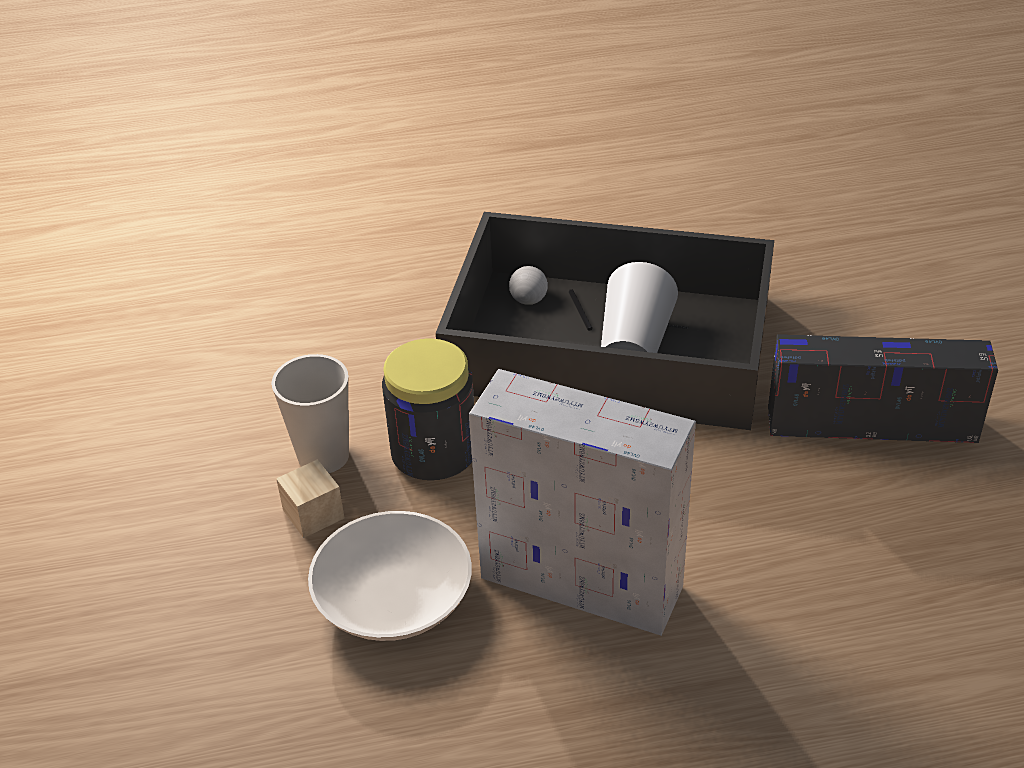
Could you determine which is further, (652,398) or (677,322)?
(677,322)

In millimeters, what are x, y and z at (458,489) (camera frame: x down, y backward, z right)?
(95, -1247, -48)

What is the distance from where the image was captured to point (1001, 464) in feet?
4.093

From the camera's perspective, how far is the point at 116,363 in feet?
4.572

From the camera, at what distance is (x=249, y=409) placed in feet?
4.383

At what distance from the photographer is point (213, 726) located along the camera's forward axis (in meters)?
1.069

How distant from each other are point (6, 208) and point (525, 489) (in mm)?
853

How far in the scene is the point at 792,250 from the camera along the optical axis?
4.904 feet

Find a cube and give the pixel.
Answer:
(310, 498)

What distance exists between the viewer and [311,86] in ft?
5.873

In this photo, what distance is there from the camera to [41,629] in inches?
45.08

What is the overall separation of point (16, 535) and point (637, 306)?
60.6 centimetres

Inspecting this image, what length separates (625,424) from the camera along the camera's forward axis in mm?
1025

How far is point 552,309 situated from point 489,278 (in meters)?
0.085

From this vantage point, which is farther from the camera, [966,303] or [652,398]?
[966,303]

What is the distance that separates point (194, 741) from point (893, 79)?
1204mm

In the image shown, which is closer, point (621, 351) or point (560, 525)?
point (560, 525)

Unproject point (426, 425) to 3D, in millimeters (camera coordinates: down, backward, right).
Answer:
(36, -1202, -75)
